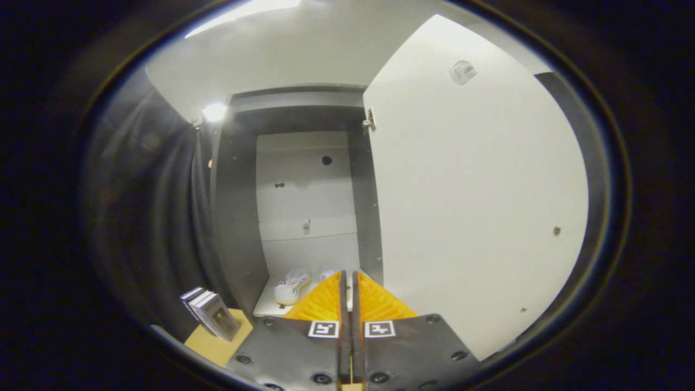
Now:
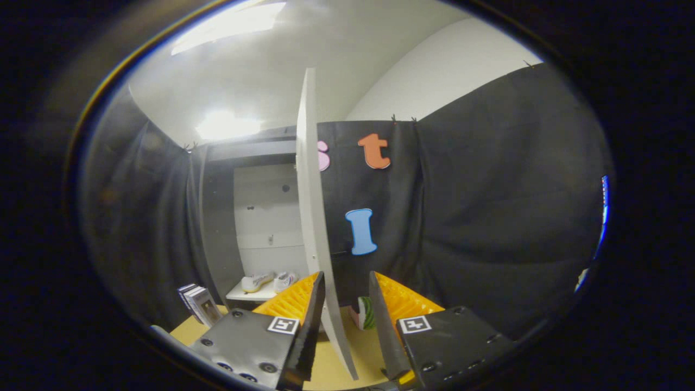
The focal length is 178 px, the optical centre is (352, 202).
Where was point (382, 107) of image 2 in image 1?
hidden
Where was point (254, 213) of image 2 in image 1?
[284, 192]
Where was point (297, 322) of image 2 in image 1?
on the gripper
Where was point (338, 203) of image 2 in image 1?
hidden
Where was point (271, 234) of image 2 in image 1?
[307, 220]
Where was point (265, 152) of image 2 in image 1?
[319, 103]
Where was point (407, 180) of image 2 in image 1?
hidden
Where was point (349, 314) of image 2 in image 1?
hidden
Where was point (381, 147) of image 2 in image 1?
hidden
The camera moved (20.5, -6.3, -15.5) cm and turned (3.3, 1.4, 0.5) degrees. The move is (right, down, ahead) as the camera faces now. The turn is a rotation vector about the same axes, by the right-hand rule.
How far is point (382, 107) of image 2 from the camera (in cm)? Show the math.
Match in image 1: hidden, so can't triangulate
Estimated depth: about 167.1 cm
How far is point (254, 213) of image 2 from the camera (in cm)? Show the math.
Match in image 1: (284, 192)
Lens distortion: too large to triangulate
Estimated depth: about 74.2 cm
